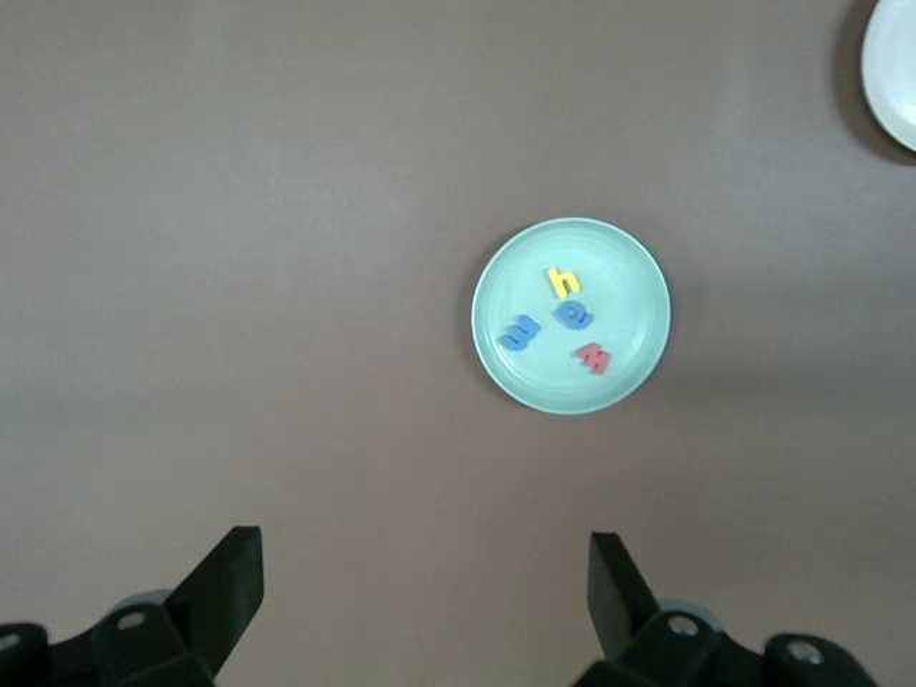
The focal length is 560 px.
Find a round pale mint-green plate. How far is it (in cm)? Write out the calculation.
Position in the image: (624, 299)
Edge pixels: (500, 386), (642, 244)
Size in pixels = √((642 - 500)² + (386 - 244)²) = 201 px
Physical size ≈ 20.0 cm
Distance = focal length · physical size / size in pixels = 560 · 20.0 / 201 = 55.7 cm
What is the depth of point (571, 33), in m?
0.536
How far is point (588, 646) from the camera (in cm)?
65.4
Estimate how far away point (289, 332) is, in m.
0.598
